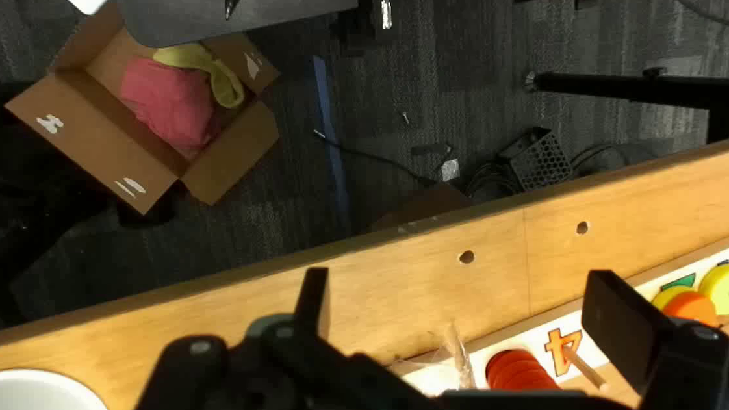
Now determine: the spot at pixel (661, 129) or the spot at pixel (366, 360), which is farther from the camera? spot at pixel (661, 129)
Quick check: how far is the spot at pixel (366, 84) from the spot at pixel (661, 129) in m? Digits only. 0.95
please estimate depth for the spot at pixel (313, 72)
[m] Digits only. 1.22
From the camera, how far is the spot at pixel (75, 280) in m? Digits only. 1.25
